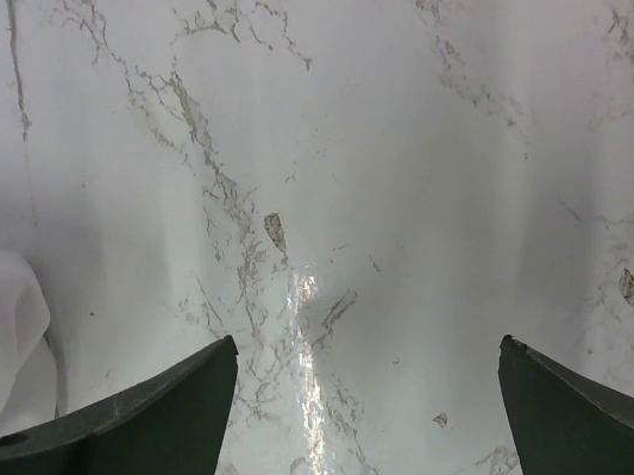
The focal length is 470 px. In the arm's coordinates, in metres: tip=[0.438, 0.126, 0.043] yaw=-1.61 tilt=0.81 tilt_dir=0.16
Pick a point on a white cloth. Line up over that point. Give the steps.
White cloth: pixel (24, 362)
Spot straight below the gripper: (382, 336)
Error right in the image ≈ -0.160 m
Error up in the image ≈ -0.015 m
Image right, in the arm's axes = (cos(yaw), sin(yaw)) = (cos(-1.61), sin(-1.61)) = (-0.039, -0.999)
Image up, in the arm's axes = (-sin(yaw), cos(yaw)) = (0.999, -0.039)
Move = error right * image right + error up * image up = -0.160 * (-0.039, -0.999) + (-0.015) * (0.999, -0.039) = (-0.009, 0.160) m
Target = tip + move = (0.438, 0.126) + (-0.009, 0.160) = (0.429, 0.286) m
Length of the move = sqrt((-0.009)^2 + 0.160^2) = 0.160 m
Lined up already (within 0.02 m)? 0.160 >= 0.02, so no
